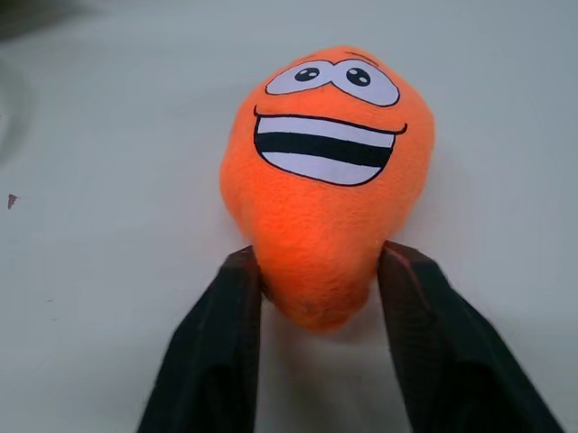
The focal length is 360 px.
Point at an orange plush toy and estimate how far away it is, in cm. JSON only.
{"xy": [323, 169], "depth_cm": 8.8}
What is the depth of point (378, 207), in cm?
9.0
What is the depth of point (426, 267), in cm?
7.7
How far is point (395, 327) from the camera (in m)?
0.081
